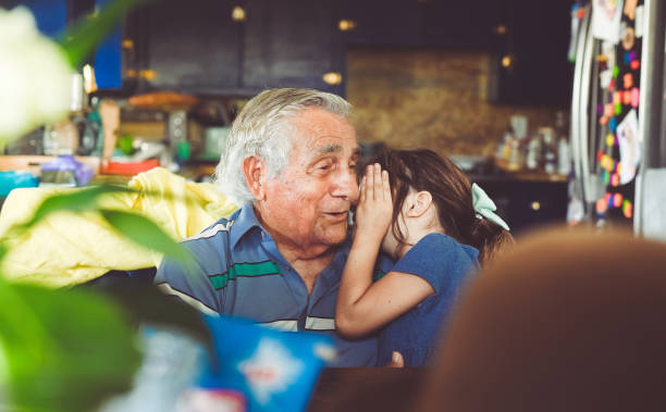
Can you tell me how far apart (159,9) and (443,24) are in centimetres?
222

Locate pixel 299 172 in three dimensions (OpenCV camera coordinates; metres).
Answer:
(-0.08, -0.09, 1.43)

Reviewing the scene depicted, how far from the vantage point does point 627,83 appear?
255cm

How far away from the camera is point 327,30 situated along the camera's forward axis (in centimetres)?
449

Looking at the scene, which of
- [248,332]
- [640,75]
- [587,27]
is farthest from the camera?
[587,27]

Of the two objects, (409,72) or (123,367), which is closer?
(123,367)

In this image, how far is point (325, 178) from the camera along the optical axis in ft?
4.73

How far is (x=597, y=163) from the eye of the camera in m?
2.83

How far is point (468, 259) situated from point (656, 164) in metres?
1.46

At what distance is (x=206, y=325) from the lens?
34cm

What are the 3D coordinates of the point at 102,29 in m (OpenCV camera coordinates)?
(-0.14, -0.11, 0.34)

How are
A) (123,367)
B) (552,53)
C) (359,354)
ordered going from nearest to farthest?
(123,367) → (359,354) → (552,53)

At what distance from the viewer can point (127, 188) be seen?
359mm

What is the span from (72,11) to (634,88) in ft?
9.96

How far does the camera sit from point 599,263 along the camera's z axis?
0.82ft

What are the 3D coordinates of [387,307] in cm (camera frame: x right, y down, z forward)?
(12, 22, 121)

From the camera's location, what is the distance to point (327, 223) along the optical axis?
143cm

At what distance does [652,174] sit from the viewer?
2268mm

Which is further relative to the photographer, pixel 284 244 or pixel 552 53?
pixel 552 53

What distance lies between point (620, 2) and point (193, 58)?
3.10m

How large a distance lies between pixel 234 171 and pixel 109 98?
353 centimetres

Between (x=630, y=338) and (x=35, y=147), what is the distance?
10.9 feet

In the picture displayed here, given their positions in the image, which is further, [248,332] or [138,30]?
[138,30]
